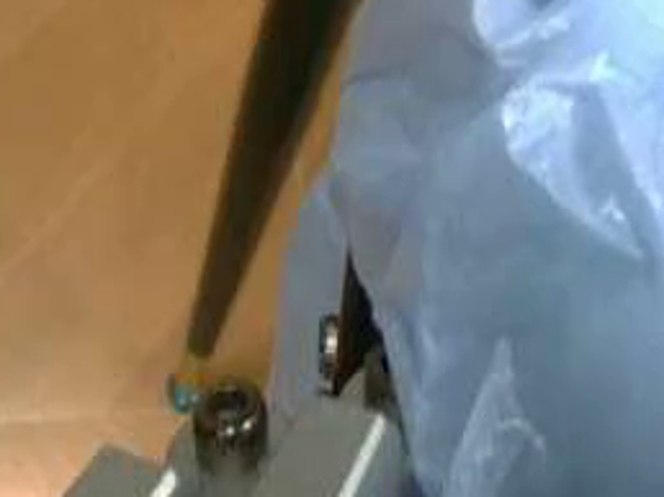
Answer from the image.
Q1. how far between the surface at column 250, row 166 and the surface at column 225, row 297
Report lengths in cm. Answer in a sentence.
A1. The Euclidean distance from the surface at column 250, row 166 to the surface at column 225, row 297 measures 14.5 cm.

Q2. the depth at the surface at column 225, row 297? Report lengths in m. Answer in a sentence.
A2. In this image, the depth of the surface at column 225, row 297 is roughly 0.662 m.

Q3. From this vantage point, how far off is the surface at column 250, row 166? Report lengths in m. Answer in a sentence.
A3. From the lens, the surface at column 250, row 166 is about 0.537 m away.

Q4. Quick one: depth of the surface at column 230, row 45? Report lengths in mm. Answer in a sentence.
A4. The depth of the surface at column 230, row 45 is 944 mm.

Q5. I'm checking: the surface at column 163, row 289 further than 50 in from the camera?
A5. No.

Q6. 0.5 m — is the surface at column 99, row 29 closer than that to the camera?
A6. No.

